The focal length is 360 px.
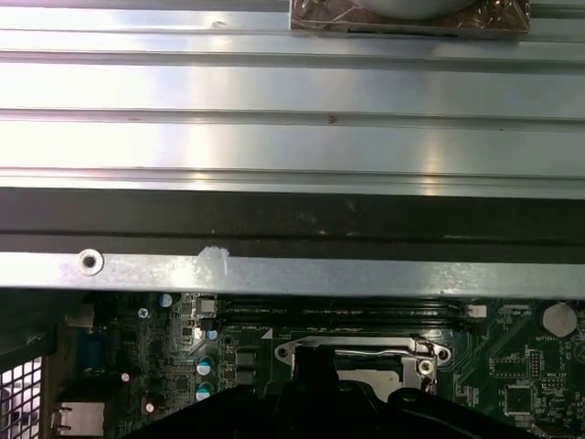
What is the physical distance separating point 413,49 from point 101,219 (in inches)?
9.77

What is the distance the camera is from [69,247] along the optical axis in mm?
66

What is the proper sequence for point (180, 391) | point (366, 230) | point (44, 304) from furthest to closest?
point (180, 391)
point (44, 304)
point (366, 230)

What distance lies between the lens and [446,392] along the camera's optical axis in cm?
21.0

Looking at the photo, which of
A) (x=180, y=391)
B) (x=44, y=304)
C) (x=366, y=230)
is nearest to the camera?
(x=366, y=230)

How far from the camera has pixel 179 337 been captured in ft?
0.695

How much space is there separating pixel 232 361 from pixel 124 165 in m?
0.146

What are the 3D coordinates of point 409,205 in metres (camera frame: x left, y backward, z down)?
(-0.022, -0.065, -0.003)

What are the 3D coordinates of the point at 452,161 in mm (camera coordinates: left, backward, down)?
(-111, -247, -43)

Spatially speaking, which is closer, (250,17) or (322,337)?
(322,337)

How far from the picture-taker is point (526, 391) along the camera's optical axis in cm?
21.1

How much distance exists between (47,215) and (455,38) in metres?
0.273

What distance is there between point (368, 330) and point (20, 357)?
174 mm

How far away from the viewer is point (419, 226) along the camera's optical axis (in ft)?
0.214

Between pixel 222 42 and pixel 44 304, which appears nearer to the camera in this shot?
pixel 44 304

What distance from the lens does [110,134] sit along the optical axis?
24.5 cm

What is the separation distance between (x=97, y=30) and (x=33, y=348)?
207 mm

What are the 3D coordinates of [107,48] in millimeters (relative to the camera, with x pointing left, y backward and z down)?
(125, -246, -120)

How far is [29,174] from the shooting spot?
0.243 m

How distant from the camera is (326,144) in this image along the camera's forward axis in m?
0.249

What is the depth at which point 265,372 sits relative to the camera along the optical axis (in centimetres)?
21.1

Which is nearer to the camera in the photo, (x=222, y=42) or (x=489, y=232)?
(x=489, y=232)
